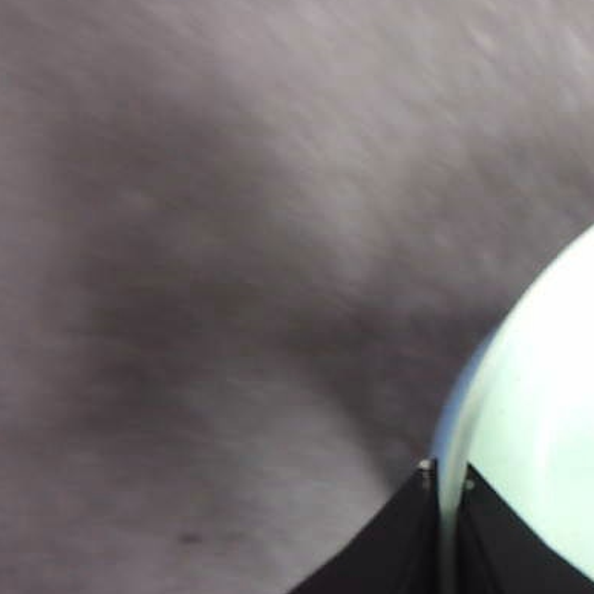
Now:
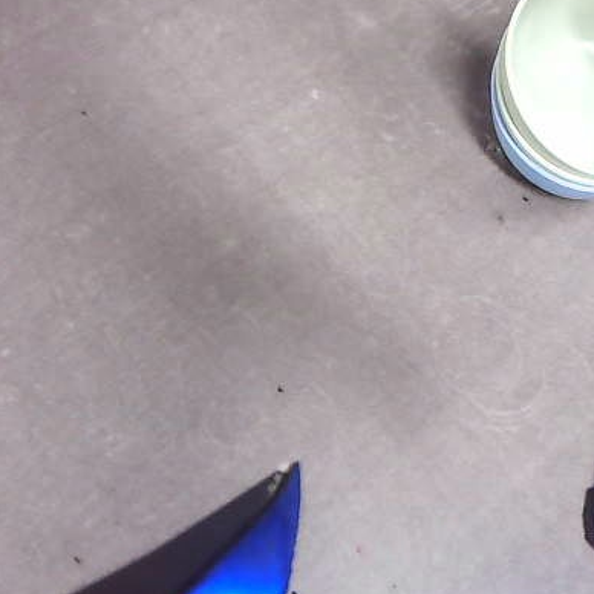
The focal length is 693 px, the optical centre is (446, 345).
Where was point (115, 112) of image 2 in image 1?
out of view
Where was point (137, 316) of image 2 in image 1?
out of view
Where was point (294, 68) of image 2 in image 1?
out of view
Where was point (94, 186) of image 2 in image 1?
out of view
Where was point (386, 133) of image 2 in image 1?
[480, 28]
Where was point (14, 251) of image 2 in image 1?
out of view
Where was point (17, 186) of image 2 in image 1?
out of view
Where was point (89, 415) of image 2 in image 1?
out of view
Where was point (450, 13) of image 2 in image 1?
out of view
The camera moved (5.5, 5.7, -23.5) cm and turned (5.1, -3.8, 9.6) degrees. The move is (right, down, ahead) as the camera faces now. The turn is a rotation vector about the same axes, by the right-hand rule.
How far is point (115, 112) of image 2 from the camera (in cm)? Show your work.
Match in image 1: out of view, so can't triangulate
Estimated depth ≈ 48.6 cm
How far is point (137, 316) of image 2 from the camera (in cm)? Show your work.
Match in image 1: out of view, so can't triangulate
Estimated depth ≈ 44.5 cm
